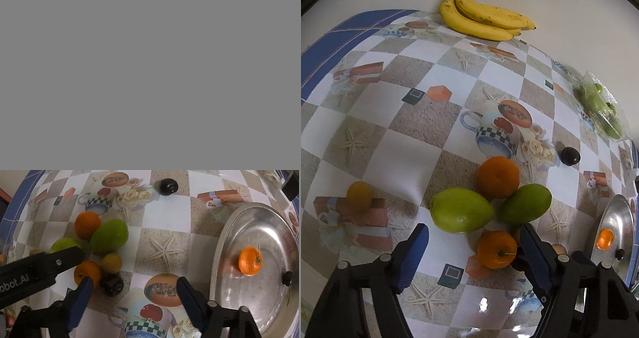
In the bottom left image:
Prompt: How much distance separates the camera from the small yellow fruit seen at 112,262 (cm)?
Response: approx. 14.2 cm

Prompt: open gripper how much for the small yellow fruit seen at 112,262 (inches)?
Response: approx. 0.9 in

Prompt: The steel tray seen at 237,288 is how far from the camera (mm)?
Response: approx. 115 mm

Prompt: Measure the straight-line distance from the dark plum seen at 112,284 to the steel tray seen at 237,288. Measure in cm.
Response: approx. 16.0 cm

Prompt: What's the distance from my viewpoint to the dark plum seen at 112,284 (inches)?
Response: approx. 5.2 in

